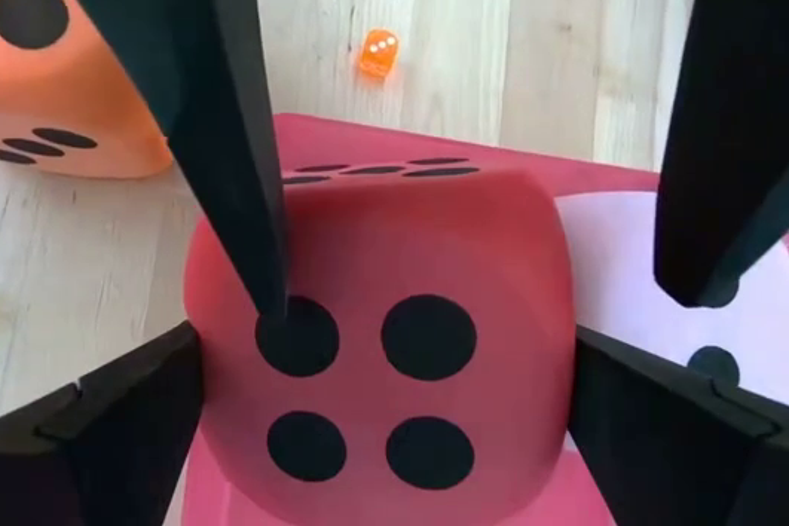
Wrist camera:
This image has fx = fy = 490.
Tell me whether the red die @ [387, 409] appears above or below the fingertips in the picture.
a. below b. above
a
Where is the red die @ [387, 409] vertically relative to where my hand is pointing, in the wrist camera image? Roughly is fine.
down 1 cm
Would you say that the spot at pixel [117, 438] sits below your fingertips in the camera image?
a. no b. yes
b
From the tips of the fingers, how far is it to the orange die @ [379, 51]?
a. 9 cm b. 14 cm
b
